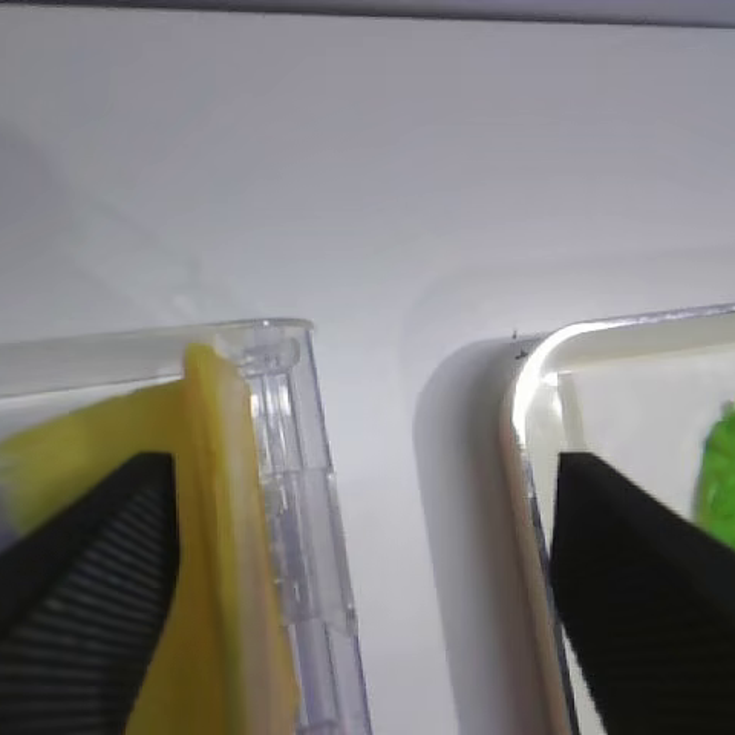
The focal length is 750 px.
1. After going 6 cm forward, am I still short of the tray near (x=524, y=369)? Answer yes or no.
Yes.
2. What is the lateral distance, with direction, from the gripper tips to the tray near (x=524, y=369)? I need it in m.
Right 0.045 m.
